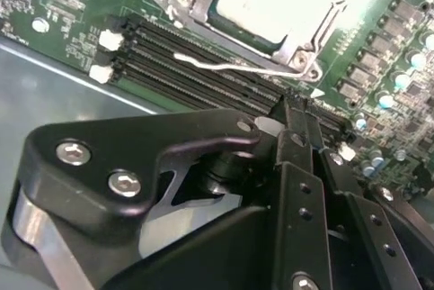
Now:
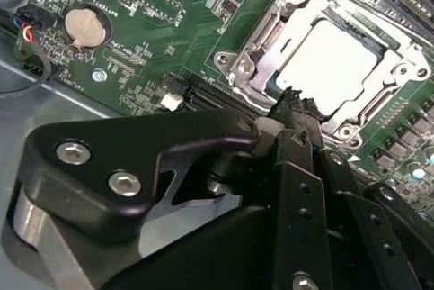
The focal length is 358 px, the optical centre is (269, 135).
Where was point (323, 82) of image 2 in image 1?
[266, 5]
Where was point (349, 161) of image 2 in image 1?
[313, 97]
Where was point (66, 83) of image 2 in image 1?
[10, 37]
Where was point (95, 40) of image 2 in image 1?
out of view
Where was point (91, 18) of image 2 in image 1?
out of view
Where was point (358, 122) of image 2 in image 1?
[312, 49]
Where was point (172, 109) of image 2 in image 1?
[113, 50]
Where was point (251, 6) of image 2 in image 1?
out of view
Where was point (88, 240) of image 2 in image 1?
on the gripper
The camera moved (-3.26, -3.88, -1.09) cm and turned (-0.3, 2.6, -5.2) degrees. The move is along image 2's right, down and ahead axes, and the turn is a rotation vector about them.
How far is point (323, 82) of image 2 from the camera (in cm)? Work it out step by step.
Match in image 1: (266, 5)
Lens distortion: small
Corrected for the turn = (266, 5) rotated by (0.3, -2.6, 5.2) degrees = (262, 2)
Disparity in y = 2 − 82 = -80 px
Pixels from centre = 2 − 135 = -133 px
Depth = (focal length × move down − pixels from centre × move ahead) ÷ disparity = (358 × (-3.88) − (-133) × (-1.09)) ÷ (-80) = (-1389.04 − 144.97) ÷ (-80) = -1534.01 ÷ (-80) = 19.2 cm
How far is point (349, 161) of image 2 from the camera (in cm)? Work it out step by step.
Match in image 1: (313, 97)
Lens distortion: small
Corrected for the turn = (313, 97) rotated by (0.3, -2.6, 5.2) degrees = (300, 99)
Disparity in y = 99 − 161 = -62 px
Pixels from centre = 99 − 135 = -36 px
Depth = (focal length × move down − pixels from centre × move ahead) ÷ disparity = (358 × (-3.88) − (-36) × (-1.09)) ÷ (-62) = (-1389.04 − 39.24) ÷ (-62) = -1428.28 ÷ (-62) = 23.0 cm
